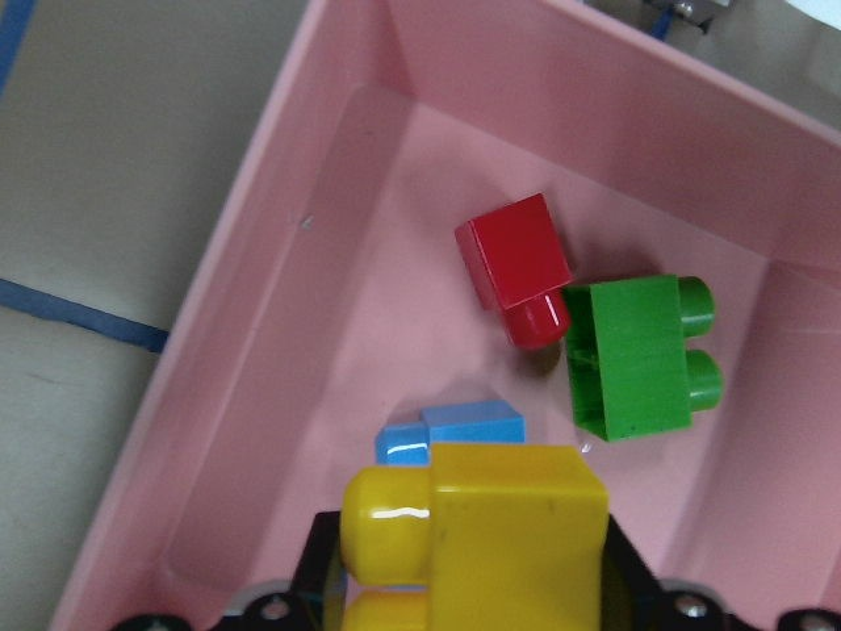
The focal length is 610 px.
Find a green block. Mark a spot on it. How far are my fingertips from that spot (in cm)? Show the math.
Where the fingertips would meet: pixel (471, 536), depth ≈ 16.0 cm
Green block: pixel (637, 356), depth ≈ 24.0 cm
Ahead = object depth − fingertip depth = 24.0 − 16.0 = 8.0 cm
Right of the fingertips ≈ 7.2 cm
Down from the fingertips ≈ -4.2 cm
Distance = √(ahead² + right² + down²) = √(8.0² + 7.2² + (-4.2)²) = 11.6 cm
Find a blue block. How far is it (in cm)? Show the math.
Location: (454, 431)
Edges: (374, 447), (519, 415)
Size in the image = √((519 − 374)² + (447 − 415)²) = 148 px
Real size ≈ 6.0 cm
Depth = focal length × real size / size in the image = 610 × 6.0 / 148 = 24.7 cm
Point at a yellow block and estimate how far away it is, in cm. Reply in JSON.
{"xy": [480, 533], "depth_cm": 12.6}
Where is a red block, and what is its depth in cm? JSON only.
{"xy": [515, 263], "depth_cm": 23.4}
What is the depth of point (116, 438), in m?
0.248
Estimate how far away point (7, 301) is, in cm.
23.9
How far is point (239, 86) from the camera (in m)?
0.247
